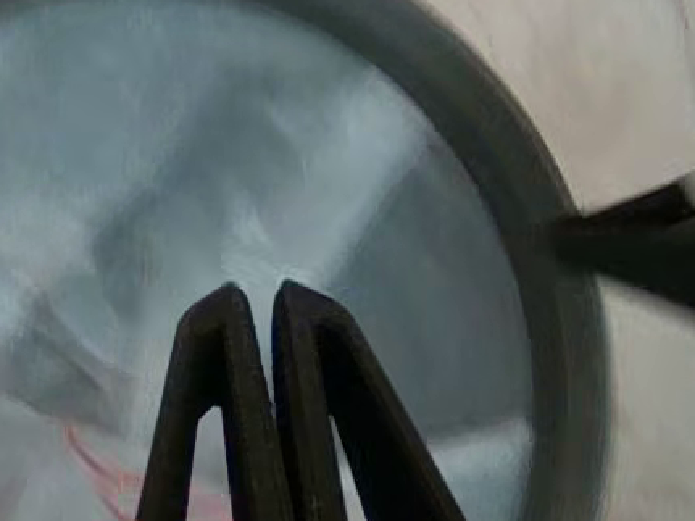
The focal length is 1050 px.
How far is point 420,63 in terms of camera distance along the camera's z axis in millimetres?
273

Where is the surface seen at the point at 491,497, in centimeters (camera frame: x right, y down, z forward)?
(3.9, 6.7, 29.9)

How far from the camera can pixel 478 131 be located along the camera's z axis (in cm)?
29.1

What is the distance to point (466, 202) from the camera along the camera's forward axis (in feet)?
0.98

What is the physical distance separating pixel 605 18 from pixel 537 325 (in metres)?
0.46

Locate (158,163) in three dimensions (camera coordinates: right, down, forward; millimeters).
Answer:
(-47, -24, 256)

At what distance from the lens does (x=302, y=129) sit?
267mm

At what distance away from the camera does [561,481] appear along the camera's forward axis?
30.4cm

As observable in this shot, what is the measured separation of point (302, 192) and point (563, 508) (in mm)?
116

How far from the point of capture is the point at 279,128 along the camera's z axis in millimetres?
264

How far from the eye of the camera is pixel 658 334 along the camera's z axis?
0.73 m

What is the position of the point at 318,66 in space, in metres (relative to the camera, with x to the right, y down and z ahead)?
(-0.008, -0.047, 0.263)

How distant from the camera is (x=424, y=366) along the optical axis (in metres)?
0.30

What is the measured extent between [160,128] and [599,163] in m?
0.50

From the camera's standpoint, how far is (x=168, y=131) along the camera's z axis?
0.25 metres
